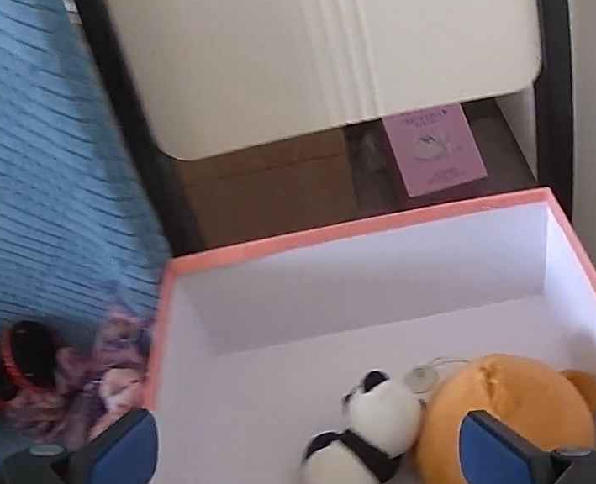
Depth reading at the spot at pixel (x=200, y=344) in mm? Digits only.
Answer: 506
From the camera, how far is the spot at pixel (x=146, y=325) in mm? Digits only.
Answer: 499
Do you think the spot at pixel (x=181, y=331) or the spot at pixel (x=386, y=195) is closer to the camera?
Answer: spot at pixel (x=181, y=331)
